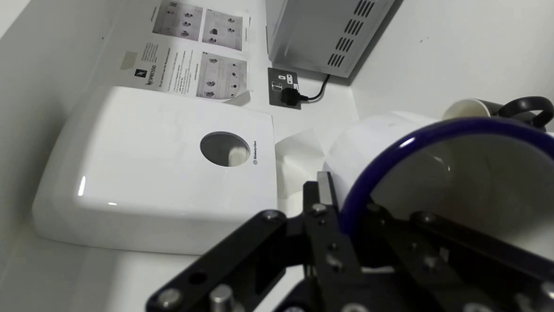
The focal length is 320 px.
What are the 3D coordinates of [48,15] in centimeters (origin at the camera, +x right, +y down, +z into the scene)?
(-32.4, -19.9, 44.8)

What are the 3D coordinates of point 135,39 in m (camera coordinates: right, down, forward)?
(-0.359, -0.296, 0.807)

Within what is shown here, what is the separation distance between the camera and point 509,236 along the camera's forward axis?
0.546 ft

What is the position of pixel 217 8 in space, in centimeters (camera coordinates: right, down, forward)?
(-18.5, -45.9, 99.7)

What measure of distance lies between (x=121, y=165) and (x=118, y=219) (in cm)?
7.7

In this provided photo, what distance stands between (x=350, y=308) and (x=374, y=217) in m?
0.054

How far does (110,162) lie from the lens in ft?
1.508

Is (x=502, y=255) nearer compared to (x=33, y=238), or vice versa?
(x=502, y=255)

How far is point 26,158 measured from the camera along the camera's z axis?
456 millimetres

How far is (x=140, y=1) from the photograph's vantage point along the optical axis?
90.3 cm

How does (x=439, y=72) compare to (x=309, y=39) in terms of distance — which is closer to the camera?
(x=439, y=72)

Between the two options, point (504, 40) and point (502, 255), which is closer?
point (502, 255)

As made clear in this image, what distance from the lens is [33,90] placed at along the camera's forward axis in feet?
1.448

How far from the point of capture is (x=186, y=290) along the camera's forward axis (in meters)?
0.086

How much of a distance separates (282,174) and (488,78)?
36.4 centimetres

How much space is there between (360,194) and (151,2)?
0.992m

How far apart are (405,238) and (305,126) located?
0.704 metres

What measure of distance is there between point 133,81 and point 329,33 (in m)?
0.484

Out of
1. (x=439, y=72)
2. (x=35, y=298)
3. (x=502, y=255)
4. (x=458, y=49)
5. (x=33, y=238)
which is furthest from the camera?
(x=439, y=72)

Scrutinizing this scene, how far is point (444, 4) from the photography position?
619mm

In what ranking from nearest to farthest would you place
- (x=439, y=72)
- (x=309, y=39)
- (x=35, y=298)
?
(x=35, y=298) → (x=439, y=72) → (x=309, y=39)

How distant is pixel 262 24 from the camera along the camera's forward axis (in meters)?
1.013

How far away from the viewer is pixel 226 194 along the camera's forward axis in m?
0.484
